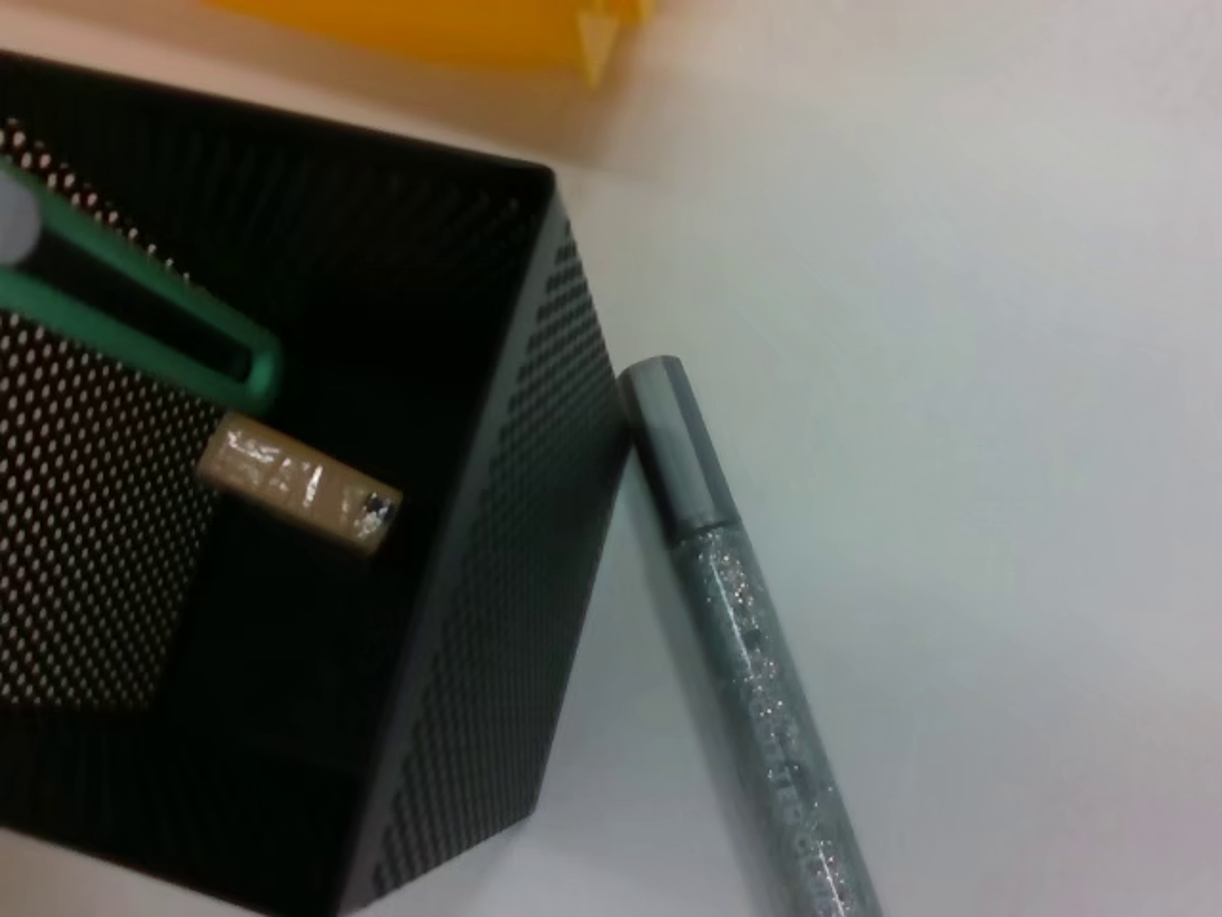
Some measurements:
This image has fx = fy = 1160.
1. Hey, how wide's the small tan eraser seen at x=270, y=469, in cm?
1.2
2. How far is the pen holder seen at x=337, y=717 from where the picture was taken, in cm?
20.6
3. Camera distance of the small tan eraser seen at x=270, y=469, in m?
0.191
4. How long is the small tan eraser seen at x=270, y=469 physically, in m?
0.031
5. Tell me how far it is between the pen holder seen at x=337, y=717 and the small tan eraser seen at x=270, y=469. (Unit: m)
0.047
